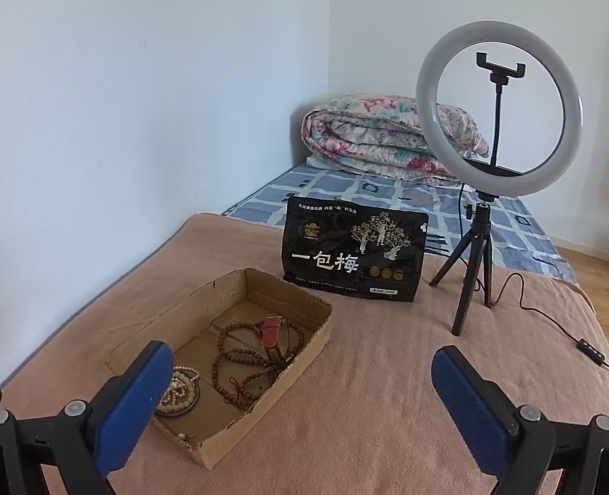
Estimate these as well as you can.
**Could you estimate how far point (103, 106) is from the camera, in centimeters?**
41.6 cm

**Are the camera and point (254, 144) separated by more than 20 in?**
yes

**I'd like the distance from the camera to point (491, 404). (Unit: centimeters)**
6.9 cm

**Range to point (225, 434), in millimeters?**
248 mm

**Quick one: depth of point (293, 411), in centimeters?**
32.6 cm

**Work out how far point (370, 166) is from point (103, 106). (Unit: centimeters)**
98.5 cm

